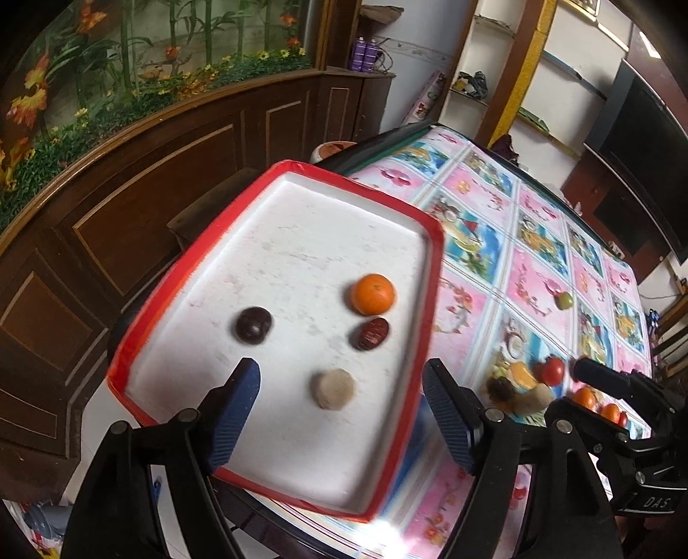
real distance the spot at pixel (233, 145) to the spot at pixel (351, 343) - 40.0 inches
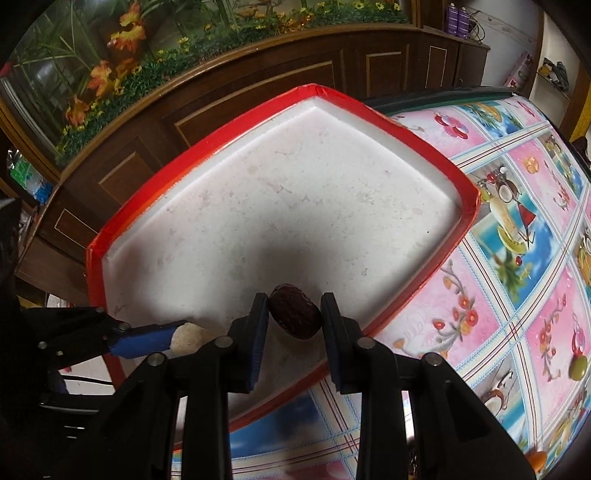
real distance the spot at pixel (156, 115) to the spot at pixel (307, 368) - 34.6 inches
